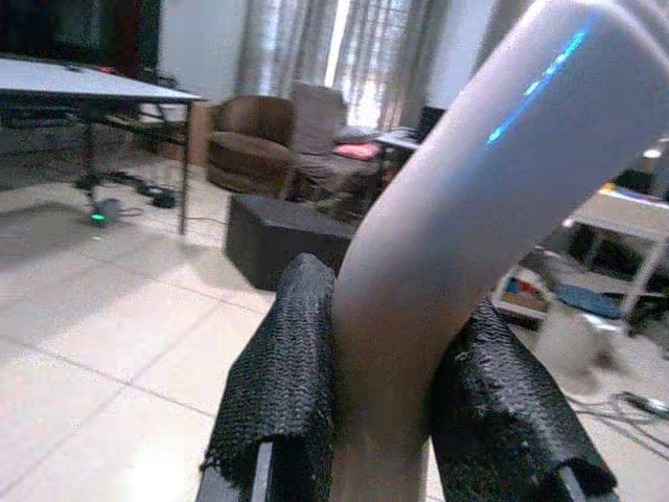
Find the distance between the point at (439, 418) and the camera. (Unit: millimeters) Looks like 70mm.
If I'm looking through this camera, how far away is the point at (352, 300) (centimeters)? Roughly 6.8cm from the viewpoint.
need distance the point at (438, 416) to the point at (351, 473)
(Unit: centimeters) Straight line: 2.1cm.
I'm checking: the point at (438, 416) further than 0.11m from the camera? no
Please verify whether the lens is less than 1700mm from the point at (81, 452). yes
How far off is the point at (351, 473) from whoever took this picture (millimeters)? Approximately 78mm.
